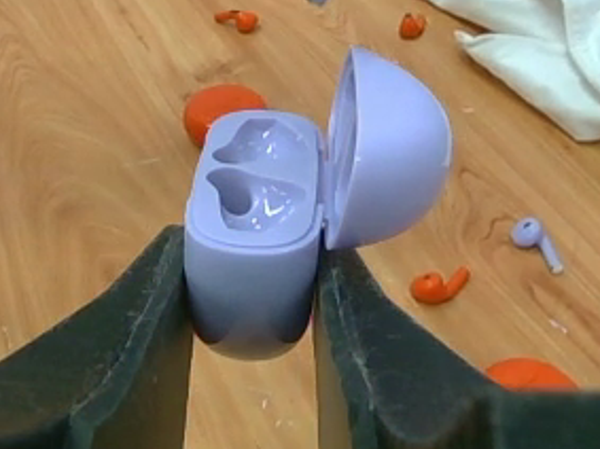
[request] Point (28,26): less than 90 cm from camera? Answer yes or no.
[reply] Yes.
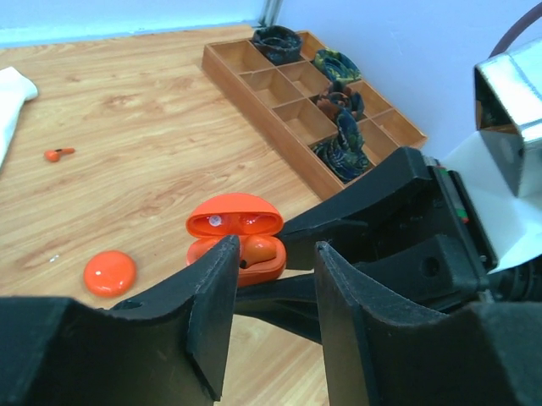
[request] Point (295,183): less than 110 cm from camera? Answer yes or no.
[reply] Yes.
